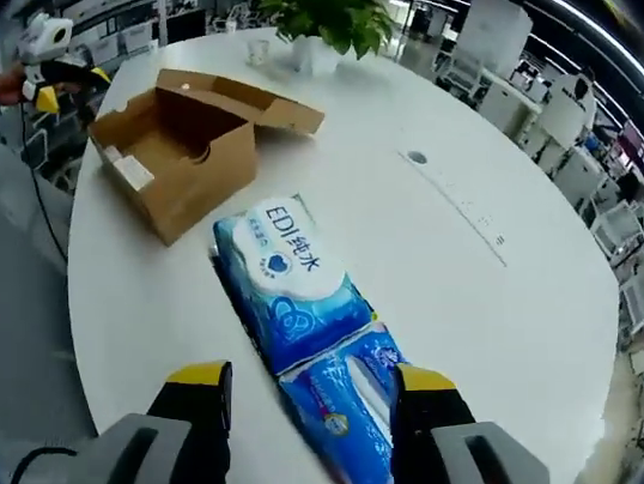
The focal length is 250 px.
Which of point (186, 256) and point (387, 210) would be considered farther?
point (387, 210)

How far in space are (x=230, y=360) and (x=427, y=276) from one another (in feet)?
0.785

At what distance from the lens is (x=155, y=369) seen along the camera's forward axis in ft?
0.594

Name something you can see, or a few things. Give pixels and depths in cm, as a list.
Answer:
- box [184, 144]: 36.9 cm
- pack [298, 294]: 18.1 cm

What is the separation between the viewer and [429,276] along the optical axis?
290 millimetres

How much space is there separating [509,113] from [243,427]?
3278 mm

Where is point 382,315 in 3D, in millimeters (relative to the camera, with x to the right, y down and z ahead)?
(64, 77, 252)

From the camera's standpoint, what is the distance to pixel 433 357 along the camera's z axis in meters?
0.231

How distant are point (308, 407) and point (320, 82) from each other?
717mm

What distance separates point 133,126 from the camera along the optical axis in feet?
1.126

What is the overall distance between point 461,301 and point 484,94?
10.418 feet

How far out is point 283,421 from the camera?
17.9 centimetres

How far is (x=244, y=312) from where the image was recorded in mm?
226

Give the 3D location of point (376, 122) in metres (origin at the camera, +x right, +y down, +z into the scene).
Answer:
(0.118, -0.255, 0.493)

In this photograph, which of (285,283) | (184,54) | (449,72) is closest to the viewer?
(285,283)

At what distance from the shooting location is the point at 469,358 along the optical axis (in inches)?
9.17

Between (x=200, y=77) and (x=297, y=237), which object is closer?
(x=297, y=237)

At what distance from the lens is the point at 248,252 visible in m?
0.195
